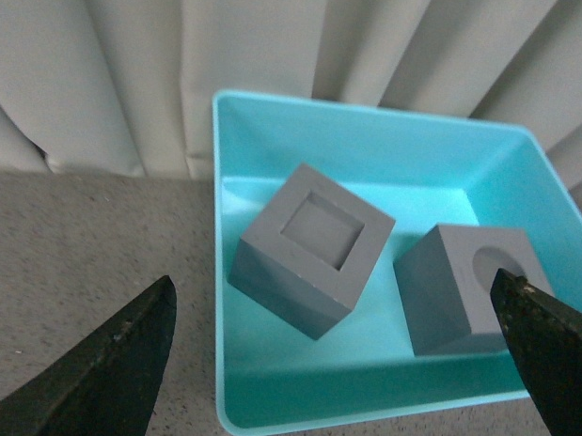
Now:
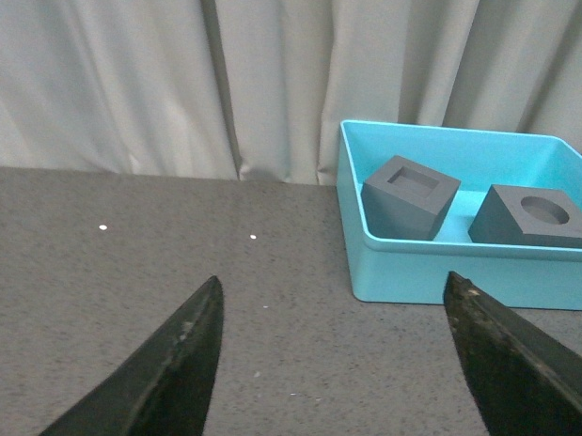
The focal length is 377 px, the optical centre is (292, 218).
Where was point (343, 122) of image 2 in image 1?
[219, 96]
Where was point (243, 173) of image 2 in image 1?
[52, 164]
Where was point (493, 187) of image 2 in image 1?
[437, 228]
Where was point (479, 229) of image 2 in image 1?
[408, 274]
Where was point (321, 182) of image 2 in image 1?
[192, 173]
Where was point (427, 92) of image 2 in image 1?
[362, 54]
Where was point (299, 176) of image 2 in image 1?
[157, 162]
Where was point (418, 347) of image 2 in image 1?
out of view
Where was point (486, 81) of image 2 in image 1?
[454, 41]
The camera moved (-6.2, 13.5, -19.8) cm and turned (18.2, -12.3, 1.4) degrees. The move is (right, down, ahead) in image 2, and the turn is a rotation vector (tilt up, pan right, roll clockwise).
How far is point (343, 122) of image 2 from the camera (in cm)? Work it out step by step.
Match in image 1: (219, 96)
Lens distortion: small
Corrected for the turn = (219, 96) rotated by (-18.2, 12.3, -1.4) degrees = (302, 222)
Shift in y = 222 − 122 = 100 px
Pixels from centre = 222 − 218 = 4 px
Depth = (focal length × move down − pixels from centre × move ahead) ÷ shift = (377 × 13.5 − 4 × (-19.8)) ÷ 100 = (5089.5 − (-79.2)) ÷ 100 = 5168.7 ÷ 100 = 51.7 cm
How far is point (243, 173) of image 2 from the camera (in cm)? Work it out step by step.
Match in image 1: (52, 164)
Lens distortion: small
Corrected for the turn = (52, 164) rotated by (-18.2, 12.3, -1.4) degrees = (153, 289)
Shift in y = 289 − 173 = 116 px
Pixels from centre = 289 − 218 = 71 px
Depth = (focal length × move down − pixels from centre × move ahead) ÷ shift = (377 × 13.5 − 71 × (-19.8)) ÷ 116 = (5089.5 − (-1405.8)) ÷ 116 = 6495.3 ÷ 116 = 56.0 cm
